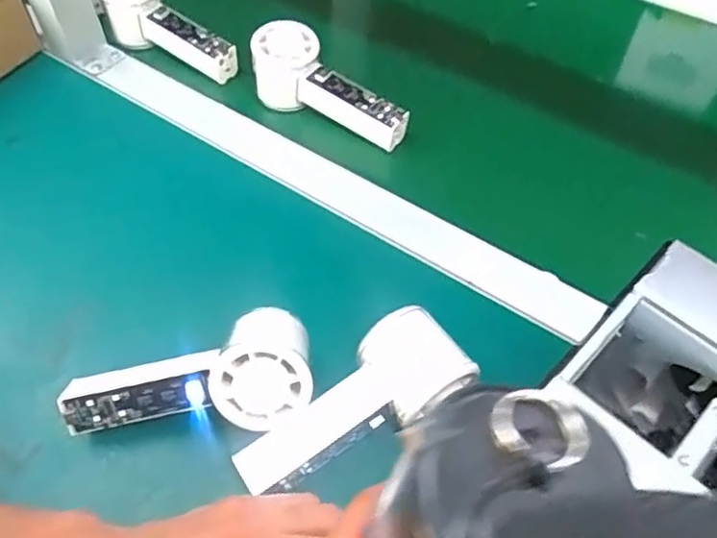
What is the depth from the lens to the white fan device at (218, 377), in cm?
39.0
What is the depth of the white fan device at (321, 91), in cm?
55.7
